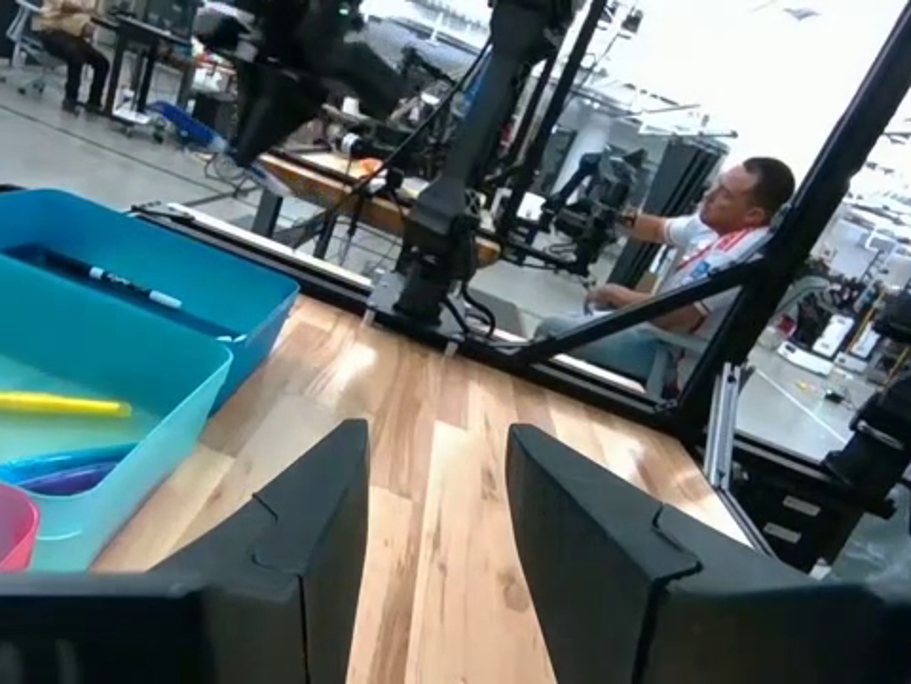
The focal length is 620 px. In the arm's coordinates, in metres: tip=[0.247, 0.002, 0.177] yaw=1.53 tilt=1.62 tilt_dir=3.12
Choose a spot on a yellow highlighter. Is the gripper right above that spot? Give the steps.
Yellow highlighter: pixel (29, 401)
Spot straight below the gripper: below the picture
Gap right in the picture ≈ -0.185 m
Gap up in the picture ≈ 0.242 m
Picture right, in the arm's axes = (cos(yaw), sin(yaw)) = (cos(1.53), sin(1.53)) = (0.041, 0.999)
Picture up, in the arm's axes = (-sin(yaw), cos(yaw)) = (-0.999, 0.041)
Move = gap right · picture right + gap up · picture up = -0.185 · (0.041, 0.999) + 0.242 · (-0.999, 0.041) = (-0.249, -0.175) m
New position = tip + move = (0.247, 0.002) + (-0.249, -0.175) = (-0.002, -0.173) m
Length of the move = √((-0.249)² + (-0.175)²) = 0.304 m
Lined up (within 0.02 m)? 0.304 ≥ 0.02, so no
